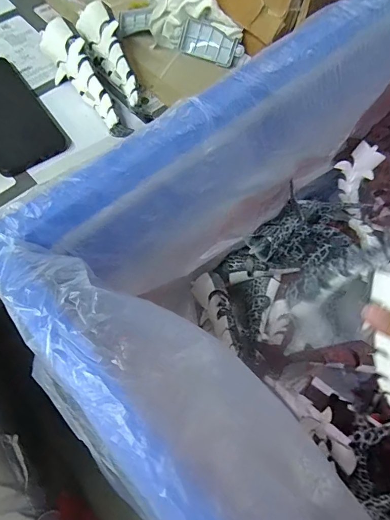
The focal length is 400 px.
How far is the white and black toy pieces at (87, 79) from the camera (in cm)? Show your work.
Opposite edges: (54, 17), (119, 137)
True size ≈ 15.0 cm
Apparent size = √((119 - 54)² + (137 - 17)²) = 136 px
Distance = focal length · true size / apparent size = 400 · 15.0 / 136 = 44.1 cm
